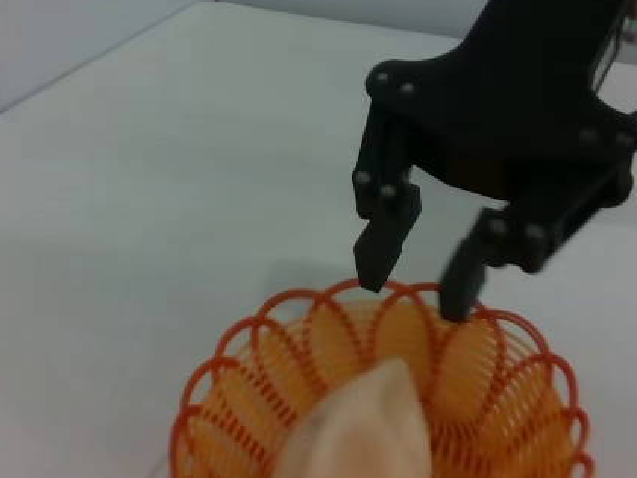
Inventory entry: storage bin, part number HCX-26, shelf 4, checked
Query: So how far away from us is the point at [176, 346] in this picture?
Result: About 456 millimeters.
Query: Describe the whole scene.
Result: A black robotic gripper reaches in from the upper right over a plain white surface. Below it is an orange basket with a looped red-orange rim, partly cut off by the bottom edge. A blurry, pale, pointed item is at the basket, close to the camera.
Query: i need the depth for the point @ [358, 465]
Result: It's about 336 millimeters away.
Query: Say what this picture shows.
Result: A black gripper is held over an orange woven basket with a pale item in it, on a white surface.
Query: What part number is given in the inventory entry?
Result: The part number is HCX-26.
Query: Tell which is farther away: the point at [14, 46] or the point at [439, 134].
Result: The point at [14, 46] is further.
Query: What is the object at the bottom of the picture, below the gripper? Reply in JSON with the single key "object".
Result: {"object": "woven basket"}
